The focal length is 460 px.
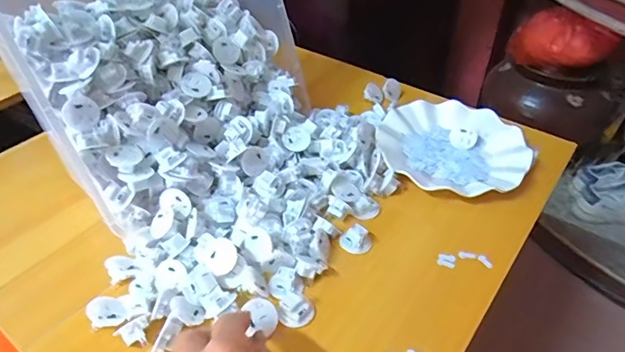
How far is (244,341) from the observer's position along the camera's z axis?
11.42 inches

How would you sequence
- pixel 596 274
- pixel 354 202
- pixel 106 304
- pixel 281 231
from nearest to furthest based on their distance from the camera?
1. pixel 106 304
2. pixel 281 231
3. pixel 354 202
4. pixel 596 274

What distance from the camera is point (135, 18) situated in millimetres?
529

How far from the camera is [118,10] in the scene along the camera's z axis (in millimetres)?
506

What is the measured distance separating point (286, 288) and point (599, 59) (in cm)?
96.8

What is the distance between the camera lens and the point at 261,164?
50.7 centimetres

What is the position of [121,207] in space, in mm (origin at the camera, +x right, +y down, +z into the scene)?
(-185, 30, 447)

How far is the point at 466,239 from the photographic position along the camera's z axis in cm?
48.4

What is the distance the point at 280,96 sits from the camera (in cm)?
56.2

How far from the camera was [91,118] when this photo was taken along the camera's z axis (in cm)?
44.9

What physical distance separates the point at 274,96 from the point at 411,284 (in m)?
0.276

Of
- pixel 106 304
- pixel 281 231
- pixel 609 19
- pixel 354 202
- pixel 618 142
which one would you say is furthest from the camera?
pixel 618 142

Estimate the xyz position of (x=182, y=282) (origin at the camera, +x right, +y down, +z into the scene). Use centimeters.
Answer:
(-12.0, 9.8, 42.4)

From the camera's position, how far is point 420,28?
1.280 m

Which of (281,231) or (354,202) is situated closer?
(281,231)

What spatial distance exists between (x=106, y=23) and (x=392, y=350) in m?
0.428

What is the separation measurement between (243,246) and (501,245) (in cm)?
26.9

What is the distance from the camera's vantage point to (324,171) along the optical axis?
521 mm

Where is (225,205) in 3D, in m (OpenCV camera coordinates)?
(-0.090, 0.030, 0.473)

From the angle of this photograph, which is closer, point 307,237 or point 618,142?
point 307,237

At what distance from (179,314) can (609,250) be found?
102.2 centimetres

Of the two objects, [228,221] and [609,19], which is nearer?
[228,221]

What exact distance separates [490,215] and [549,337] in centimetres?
58.1
